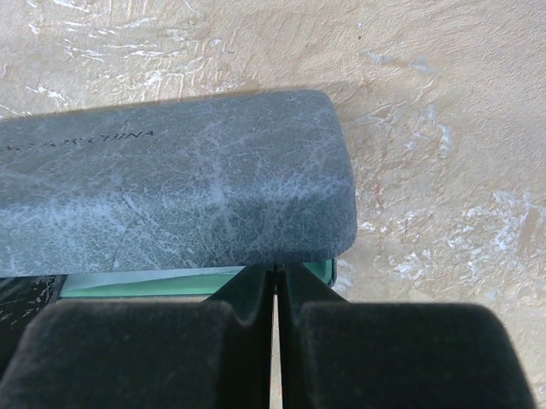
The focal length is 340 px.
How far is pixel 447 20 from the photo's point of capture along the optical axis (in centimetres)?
11.7

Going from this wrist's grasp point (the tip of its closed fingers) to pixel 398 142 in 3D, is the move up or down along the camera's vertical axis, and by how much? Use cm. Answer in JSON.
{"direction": "up", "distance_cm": 4.2}

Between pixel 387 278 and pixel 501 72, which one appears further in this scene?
pixel 387 278

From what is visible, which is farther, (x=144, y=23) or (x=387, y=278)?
(x=387, y=278)

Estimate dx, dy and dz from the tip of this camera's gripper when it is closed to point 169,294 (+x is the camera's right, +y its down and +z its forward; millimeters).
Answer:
(-48, 23, 2)

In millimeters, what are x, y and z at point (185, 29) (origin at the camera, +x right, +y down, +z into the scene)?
(-35, -67, 124)

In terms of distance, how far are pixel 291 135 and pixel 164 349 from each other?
0.185 ft

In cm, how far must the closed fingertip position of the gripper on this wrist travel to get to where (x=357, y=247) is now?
3.7

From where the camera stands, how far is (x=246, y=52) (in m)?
0.125

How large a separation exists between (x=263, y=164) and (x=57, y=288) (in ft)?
0.450

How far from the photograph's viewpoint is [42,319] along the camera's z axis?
3.4 cm

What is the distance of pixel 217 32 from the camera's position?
0.124 m

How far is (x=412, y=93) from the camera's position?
0.126 m

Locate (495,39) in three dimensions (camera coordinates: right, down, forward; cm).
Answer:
(7.7, -6.0, 11.8)

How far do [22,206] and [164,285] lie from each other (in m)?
0.097

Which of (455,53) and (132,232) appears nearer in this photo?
(132,232)

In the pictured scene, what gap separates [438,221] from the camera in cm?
14.5

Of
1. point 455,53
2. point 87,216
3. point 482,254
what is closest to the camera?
point 87,216

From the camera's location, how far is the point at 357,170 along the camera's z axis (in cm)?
13.9

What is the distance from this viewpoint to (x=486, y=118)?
0.127m

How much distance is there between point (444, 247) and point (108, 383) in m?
0.149

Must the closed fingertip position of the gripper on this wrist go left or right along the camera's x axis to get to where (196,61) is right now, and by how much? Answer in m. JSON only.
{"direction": "left", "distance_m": 0.030}

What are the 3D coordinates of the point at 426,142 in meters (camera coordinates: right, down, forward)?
(0.059, -0.026, 0.133)

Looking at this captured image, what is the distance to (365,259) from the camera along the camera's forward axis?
154 mm

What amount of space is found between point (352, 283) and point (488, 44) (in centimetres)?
11.0

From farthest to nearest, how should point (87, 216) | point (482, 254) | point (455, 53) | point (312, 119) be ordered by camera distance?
point (482, 254), point (455, 53), point (312, 119), point (87, 216)

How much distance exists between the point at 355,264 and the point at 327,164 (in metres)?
0.102
